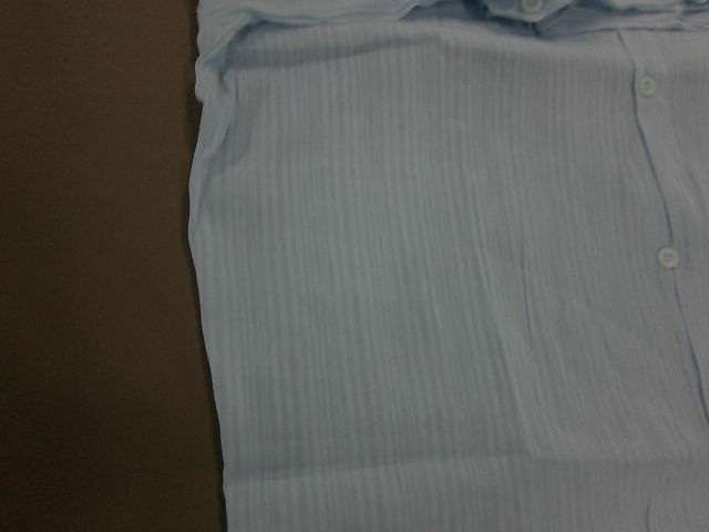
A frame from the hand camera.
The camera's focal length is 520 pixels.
Checking the point at 163,169 against the point at 493,39, the farther from the camera turns out to be the point at 493,39.
The point at 449,227 appears at a camera distance of 272 mm.
When the point at 249,472 and the point at 563,19 are compared by camera distance, the farther is the point at 563,19.
From the viewpoint of this photo, the point at 595,276 is 281 mm away.
Looking through the camera, the point at 466,384 is about 257 mm away.
